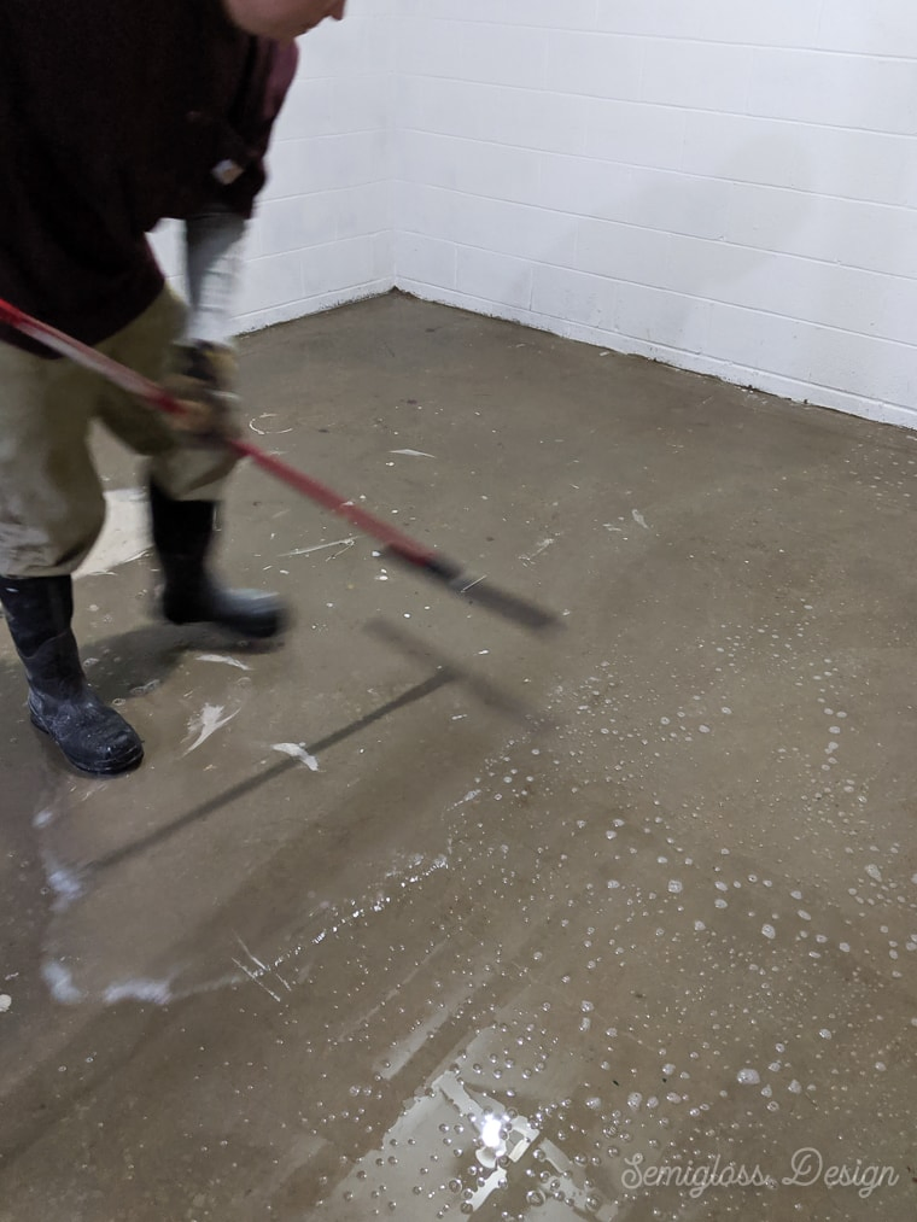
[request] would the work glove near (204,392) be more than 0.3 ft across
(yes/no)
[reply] yes
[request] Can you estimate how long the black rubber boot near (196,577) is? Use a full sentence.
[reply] From one end to the other, the black rubber boot near (196,577) is roughly 1.4 ft.
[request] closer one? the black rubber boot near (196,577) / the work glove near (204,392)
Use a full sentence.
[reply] Comparing the black rubber boot near (196,577) and the work glove near (204,392), the smaller distance from the camera belongs to the work glove.
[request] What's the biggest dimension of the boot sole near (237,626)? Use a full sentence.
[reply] At its longest, the boot sole near (237,626) measures roughly 0.9 ft.
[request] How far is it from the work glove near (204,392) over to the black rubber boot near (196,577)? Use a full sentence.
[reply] The actual distance between the work glove near (204,392) and the black rubber boot near (196,577) is close to 1.9 ft.
